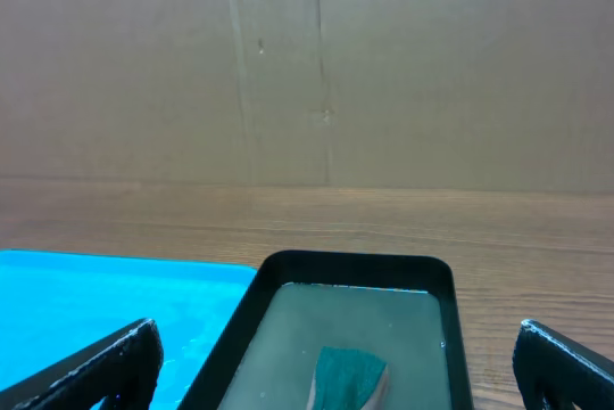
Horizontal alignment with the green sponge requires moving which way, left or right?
The side of the gripper that the green sponge is on is the right.
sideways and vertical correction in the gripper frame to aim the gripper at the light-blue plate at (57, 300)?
The sideways and vertical offset from the gripper's axis to the light-blue plate at (57, 300) is 31.0 cm left and 19.4 cm down.
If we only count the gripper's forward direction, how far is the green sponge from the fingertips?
Depth-wise, along the approach, the green sponge lies in front of the fingers by 11.8 cm.
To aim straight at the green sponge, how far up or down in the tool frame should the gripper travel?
For the arm to point straight at the green sponge, its up/down shift in the gripper's own frame is 15.2 cm down.
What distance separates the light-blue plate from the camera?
In camera coordinates, the light-blue plate has a depth of 40.4 cm.
